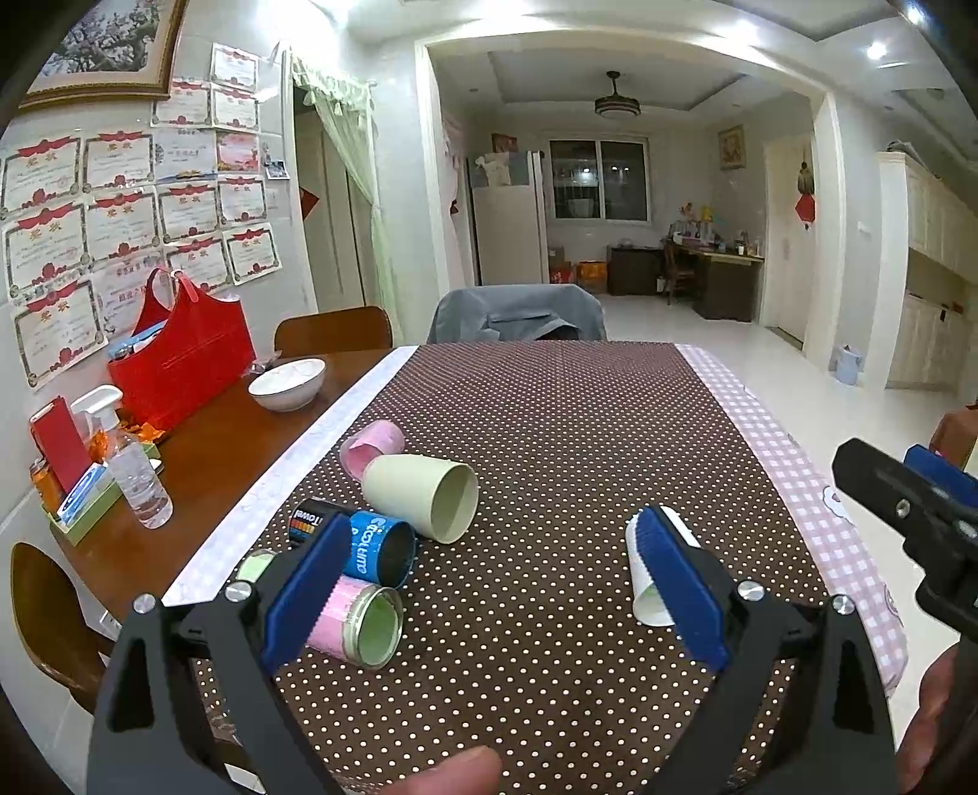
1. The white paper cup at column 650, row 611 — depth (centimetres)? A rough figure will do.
25 cm
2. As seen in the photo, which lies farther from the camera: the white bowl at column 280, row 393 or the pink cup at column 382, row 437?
the white bowl
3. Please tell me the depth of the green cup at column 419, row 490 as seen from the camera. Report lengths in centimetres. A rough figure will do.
32 cm
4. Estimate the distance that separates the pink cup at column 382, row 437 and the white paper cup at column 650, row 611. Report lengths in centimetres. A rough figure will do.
34 cm
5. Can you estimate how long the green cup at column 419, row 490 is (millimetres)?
121 mm
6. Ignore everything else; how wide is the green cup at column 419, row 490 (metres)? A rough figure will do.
0.06 m
